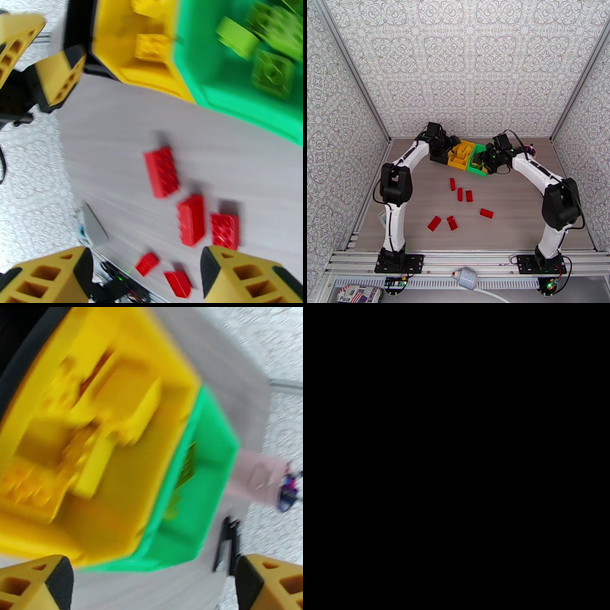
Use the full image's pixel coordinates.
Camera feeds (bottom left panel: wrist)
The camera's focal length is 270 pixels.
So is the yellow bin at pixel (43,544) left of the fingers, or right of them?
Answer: That's left.
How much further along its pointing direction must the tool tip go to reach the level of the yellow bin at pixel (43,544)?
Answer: Looks like 2.2 in.
